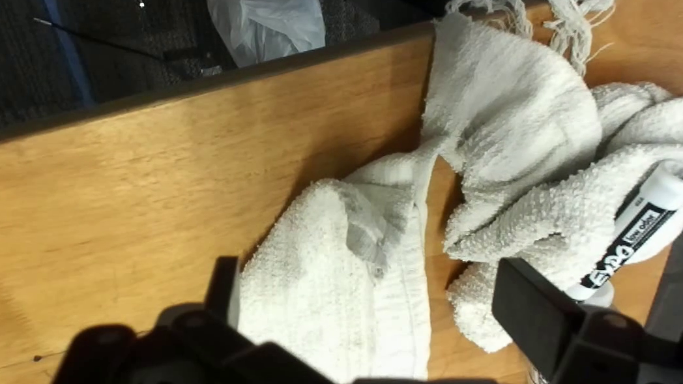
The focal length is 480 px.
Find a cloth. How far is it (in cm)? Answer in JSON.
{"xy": [333, 281], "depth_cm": 29.4}
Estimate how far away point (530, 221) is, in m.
0.230
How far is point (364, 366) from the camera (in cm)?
33.9
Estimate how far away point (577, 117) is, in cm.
21.5
